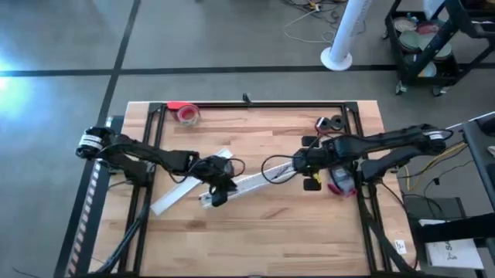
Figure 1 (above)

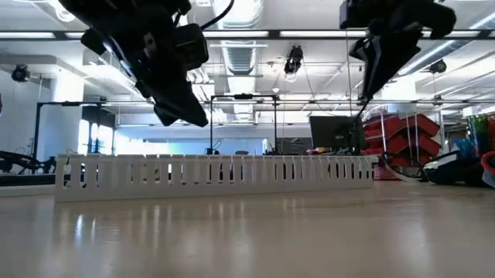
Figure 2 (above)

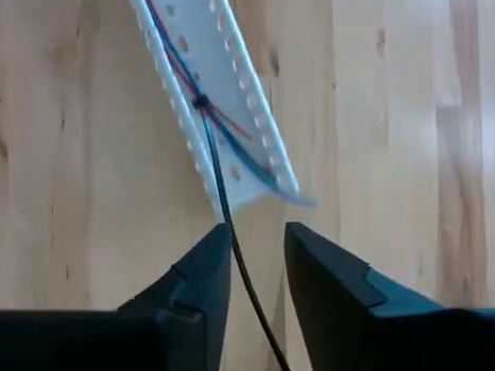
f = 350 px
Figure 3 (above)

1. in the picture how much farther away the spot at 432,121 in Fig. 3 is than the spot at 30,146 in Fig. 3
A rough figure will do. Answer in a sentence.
The camera's distance to the spot at 432,121 in Fig. 3 is greater than its distance to the spot at 30,146 in Fig. 3 by 8 cm.
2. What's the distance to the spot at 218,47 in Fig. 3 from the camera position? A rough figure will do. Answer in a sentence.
Along the camera's viewing axis, the spot at 218,47 in Fig. 3 is 24 cm out.
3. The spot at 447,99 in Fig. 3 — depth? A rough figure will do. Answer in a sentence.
Seen from the camera, the spot at 447,99 in Fig. 3 lies at a depth of 29 cm.
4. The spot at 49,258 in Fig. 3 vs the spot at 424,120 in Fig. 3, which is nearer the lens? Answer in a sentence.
Between the spot at 49,258 in Fig. 3 and the spot at 424,120 in Fig. 3, the lens is nearest to the spot at 49,258 in Fig. 3.
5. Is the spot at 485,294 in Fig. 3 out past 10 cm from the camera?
Yes.
